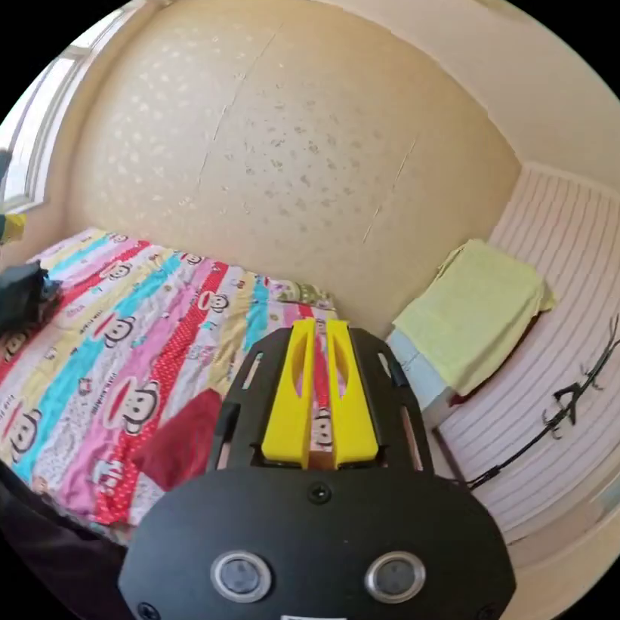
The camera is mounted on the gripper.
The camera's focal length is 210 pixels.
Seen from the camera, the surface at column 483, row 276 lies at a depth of 1.35 metres.
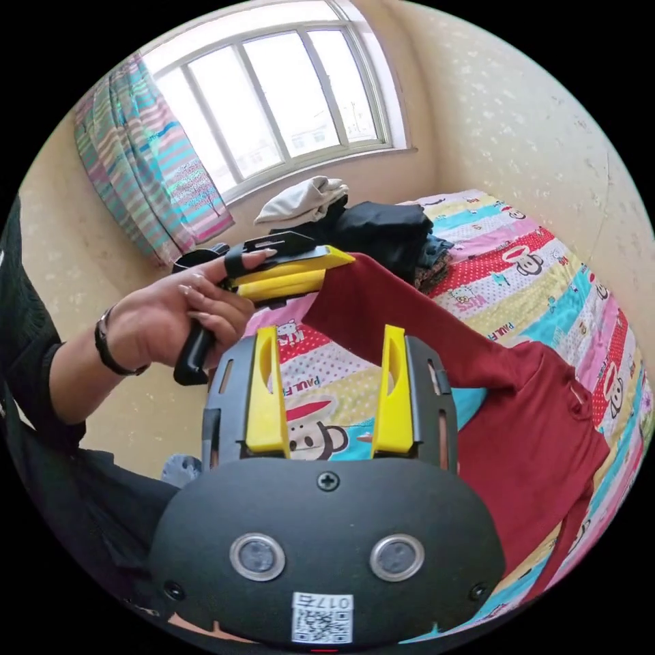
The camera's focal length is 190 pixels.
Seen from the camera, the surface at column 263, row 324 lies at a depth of 0.61 metres.
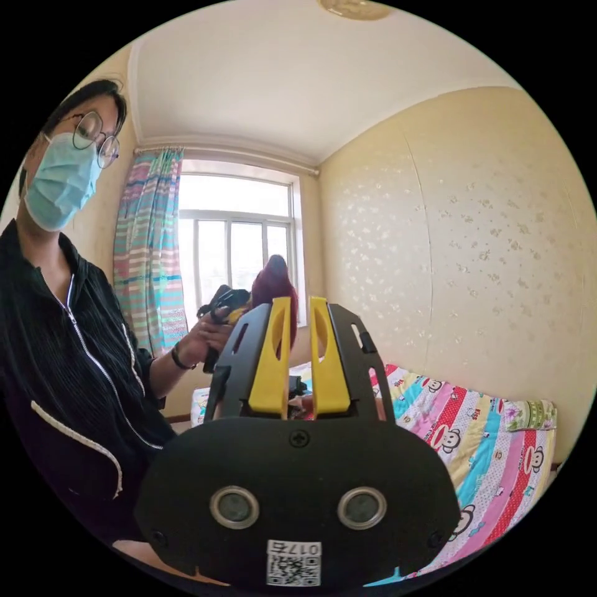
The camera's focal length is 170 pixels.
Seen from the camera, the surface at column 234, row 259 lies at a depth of 1.85 metres.
